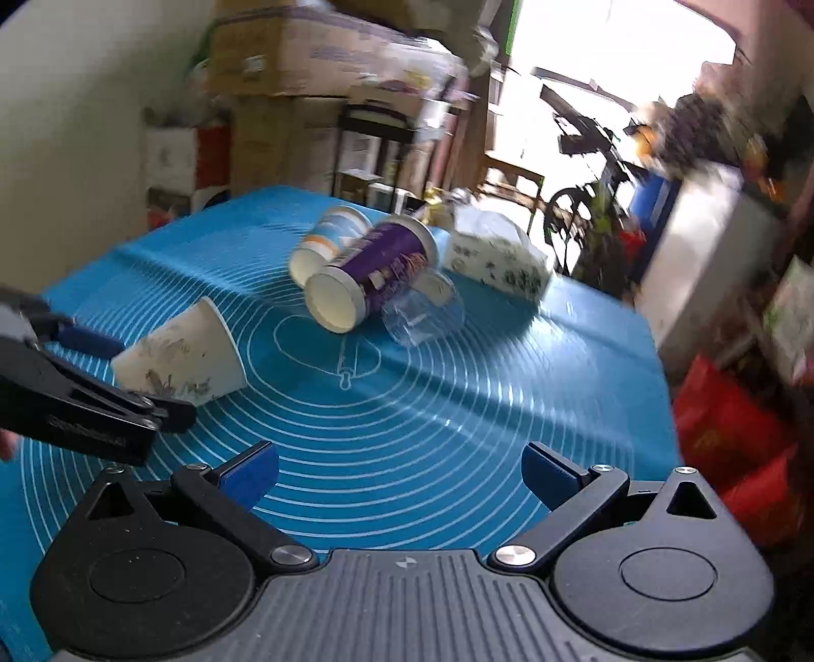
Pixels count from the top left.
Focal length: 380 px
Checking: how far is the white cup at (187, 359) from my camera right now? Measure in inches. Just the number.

7.7

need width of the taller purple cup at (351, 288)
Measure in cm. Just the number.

5.5

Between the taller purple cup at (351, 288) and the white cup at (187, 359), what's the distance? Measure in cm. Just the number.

13.2

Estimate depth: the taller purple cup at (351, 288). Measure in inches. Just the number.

11.0

